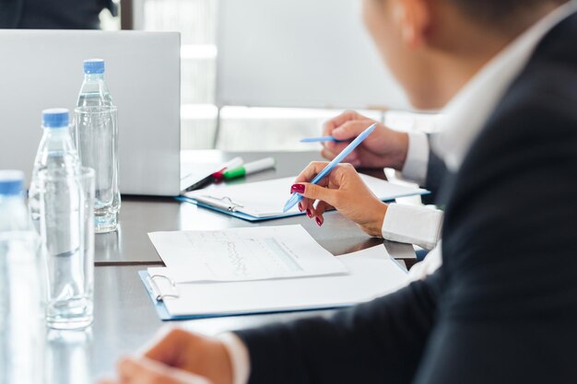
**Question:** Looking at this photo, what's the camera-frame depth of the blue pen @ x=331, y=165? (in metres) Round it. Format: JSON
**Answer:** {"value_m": 1.6}

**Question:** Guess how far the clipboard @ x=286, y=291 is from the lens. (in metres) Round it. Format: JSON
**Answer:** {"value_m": 1.4}

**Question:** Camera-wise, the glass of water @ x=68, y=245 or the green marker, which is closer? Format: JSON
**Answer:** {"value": "glass of water"}

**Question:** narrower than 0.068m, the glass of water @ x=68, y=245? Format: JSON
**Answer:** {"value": true}

